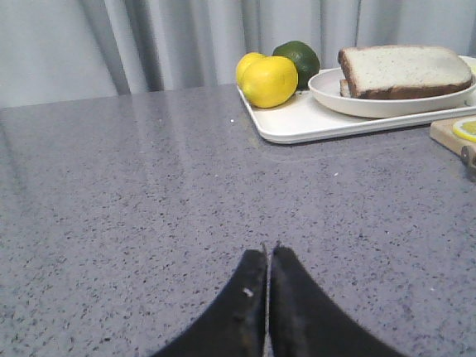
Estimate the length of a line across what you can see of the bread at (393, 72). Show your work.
Actual span ≈ 14.3 cm
Edge pixels: (343, 72), (470, 72)
Span in pixels = 470 - 343 = 127 px
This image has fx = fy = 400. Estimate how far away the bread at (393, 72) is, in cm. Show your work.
Depth = focal length · actual span / span in pixels = 400 · 14.3 / 127 = 45.0 cm
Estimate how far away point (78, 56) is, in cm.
64.2
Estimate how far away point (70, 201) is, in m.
0.347
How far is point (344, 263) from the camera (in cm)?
23.7
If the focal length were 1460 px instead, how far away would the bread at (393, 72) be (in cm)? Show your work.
Depth = focal length · actual span / span in pixels = 1460 · 14.3 / 127 = 164.4 cm
